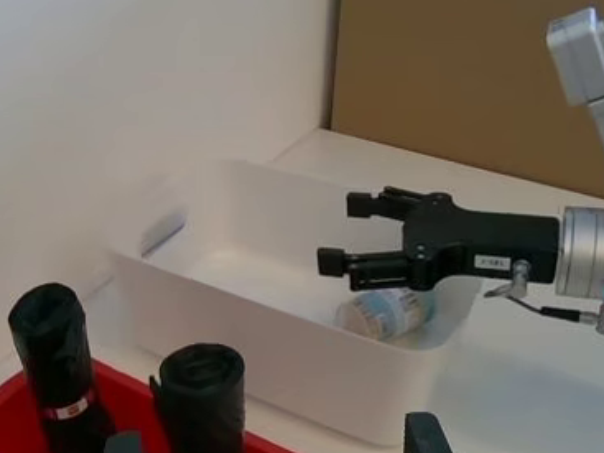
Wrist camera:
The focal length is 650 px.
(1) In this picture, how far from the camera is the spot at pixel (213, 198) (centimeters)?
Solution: Roughly 67.3cm from the viewpoint.
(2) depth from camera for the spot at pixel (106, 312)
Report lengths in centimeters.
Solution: 63.7cm or so.
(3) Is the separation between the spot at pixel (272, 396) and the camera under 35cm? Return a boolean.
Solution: false
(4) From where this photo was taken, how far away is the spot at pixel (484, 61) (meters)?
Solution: 0.875m, roughly.
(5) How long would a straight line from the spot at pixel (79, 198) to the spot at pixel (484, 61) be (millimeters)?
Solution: Approximately 559mm.
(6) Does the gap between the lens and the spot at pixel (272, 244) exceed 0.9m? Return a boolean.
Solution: false
